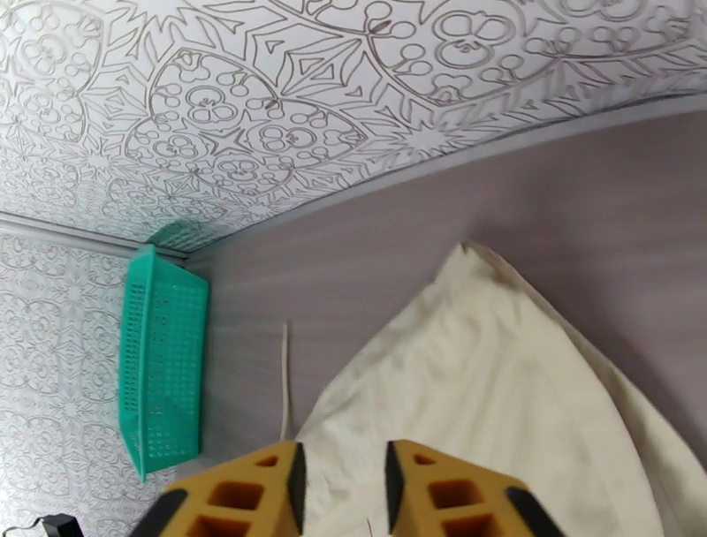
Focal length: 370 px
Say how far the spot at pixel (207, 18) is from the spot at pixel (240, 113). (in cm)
~9.6 centimeters
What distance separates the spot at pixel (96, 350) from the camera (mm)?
568 millimeters, roughly.
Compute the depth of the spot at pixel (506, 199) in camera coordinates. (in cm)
The depth is 21.1 centimeters.
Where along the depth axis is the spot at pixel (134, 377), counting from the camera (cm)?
It's about 59.3 centimeters away.
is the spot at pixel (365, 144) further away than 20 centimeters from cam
yes
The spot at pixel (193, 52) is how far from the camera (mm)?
172 millimeters, roughly.
